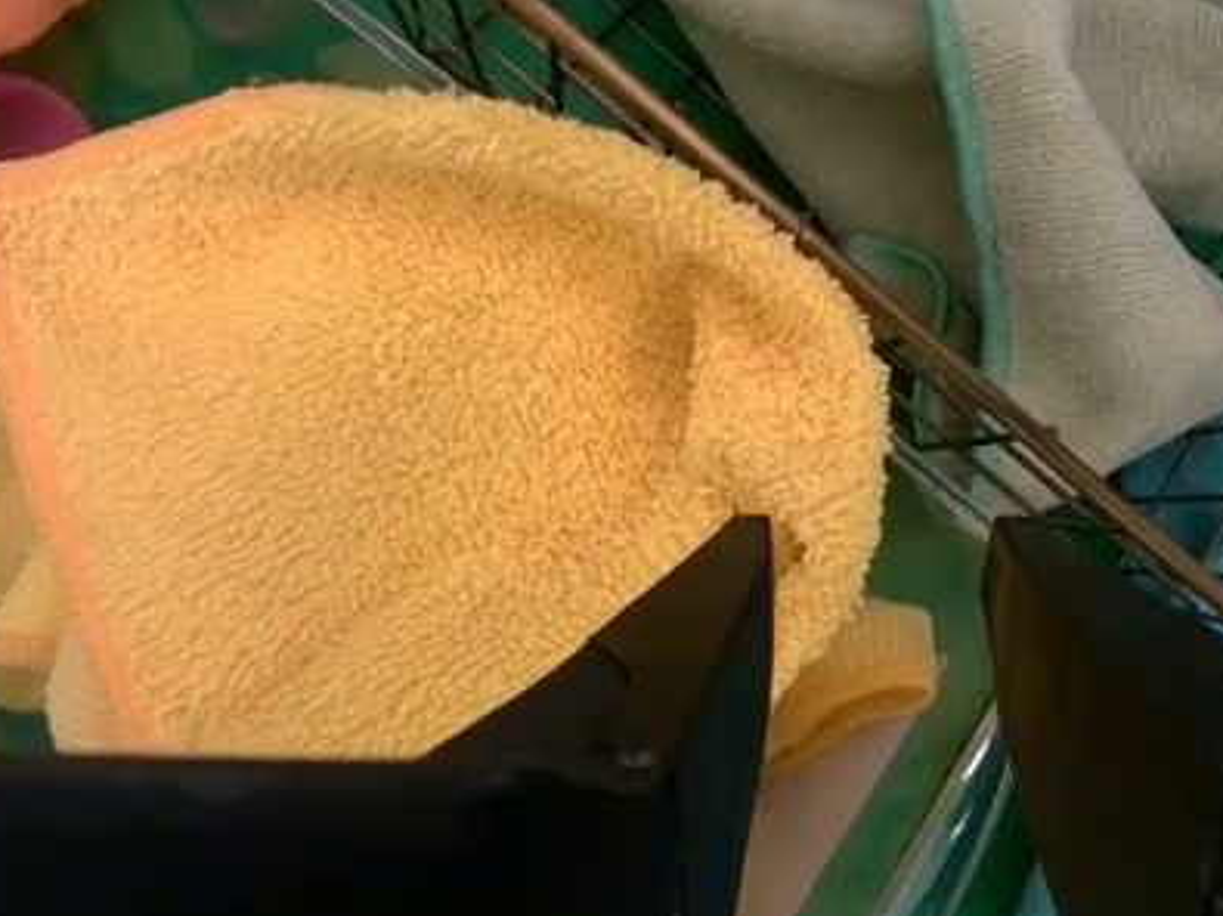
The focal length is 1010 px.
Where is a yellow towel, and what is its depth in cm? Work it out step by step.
Pixel: (416, 354)
Endpoints: (7, 420), (883, 420)
Size in pixels = 883 − 7 = 876 px
Physical size ≈ 12.6 cm
Distance = focal length × physical size ÷ size in pixels = 1010 × 12.6 ÷ 876 = 14.5 cm
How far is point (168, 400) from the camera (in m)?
0.142
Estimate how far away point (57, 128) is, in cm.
23.1
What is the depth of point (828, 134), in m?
0.268
